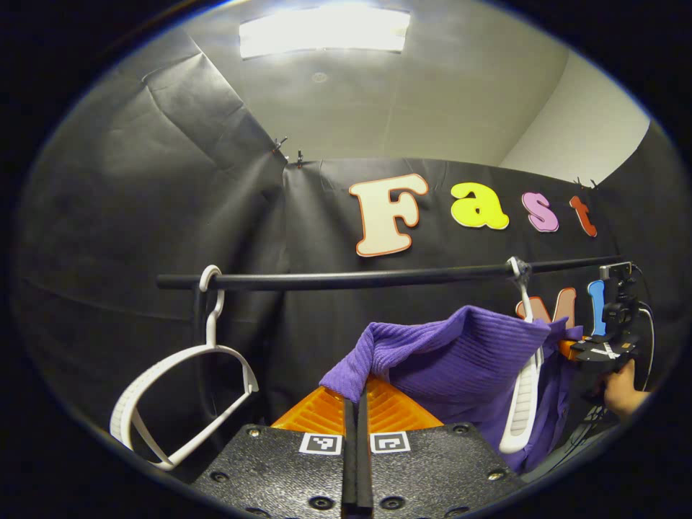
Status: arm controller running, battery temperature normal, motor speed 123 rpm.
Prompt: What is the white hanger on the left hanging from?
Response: The black rail

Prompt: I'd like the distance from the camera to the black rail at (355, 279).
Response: roughly 20.6 centimeters

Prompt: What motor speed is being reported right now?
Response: The reported motor speed is 123 rpm.

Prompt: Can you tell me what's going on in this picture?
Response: A gripper with orange fingers holds a purple garment near a black rail with white hangers, while another gripper holds the cloth on the right and colorful letters decorate the black backdrop.

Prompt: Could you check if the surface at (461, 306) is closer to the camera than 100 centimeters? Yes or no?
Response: yes

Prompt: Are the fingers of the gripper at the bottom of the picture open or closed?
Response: Closed

